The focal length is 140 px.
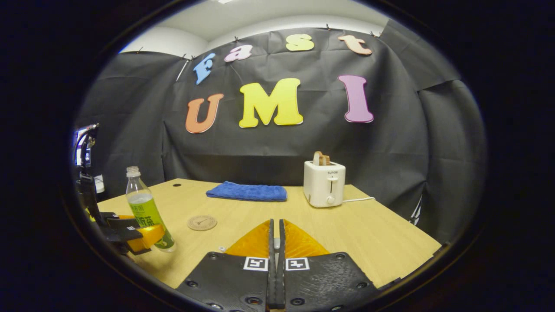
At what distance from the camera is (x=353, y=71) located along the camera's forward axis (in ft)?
1.783

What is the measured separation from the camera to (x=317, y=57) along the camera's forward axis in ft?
1.994

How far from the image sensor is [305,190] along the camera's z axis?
57.4 centimetres

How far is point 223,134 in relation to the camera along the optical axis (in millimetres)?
758

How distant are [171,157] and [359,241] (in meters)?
1.249

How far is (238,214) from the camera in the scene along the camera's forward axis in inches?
15.96

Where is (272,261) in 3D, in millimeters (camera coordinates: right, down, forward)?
(-4, 77, 68)

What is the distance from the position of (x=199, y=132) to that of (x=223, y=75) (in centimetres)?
50.0

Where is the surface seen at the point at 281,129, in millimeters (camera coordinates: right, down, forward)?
(14, -174, 695)

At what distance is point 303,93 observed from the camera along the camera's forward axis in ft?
2.130

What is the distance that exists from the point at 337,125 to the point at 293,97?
0.933 ft

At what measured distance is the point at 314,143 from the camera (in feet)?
2.165

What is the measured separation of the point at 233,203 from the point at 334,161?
20.51 inches

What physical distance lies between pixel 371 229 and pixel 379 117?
60.2 centimetres

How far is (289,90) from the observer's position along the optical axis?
0.667m

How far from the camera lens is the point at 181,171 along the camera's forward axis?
84.7 cm

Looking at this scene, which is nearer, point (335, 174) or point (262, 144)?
point (335, 174)

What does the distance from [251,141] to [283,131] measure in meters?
0.184

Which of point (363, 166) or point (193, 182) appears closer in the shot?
point (363, 166)

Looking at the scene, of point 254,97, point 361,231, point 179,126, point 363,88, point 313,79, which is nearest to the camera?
point 361,231

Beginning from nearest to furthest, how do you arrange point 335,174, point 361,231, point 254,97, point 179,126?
point 361,231 → point 335,174 → point 254,97 → point 179,126

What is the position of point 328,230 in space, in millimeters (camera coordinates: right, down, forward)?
(130, 213, 305)

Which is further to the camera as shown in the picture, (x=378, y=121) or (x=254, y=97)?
(x=254, y=97)
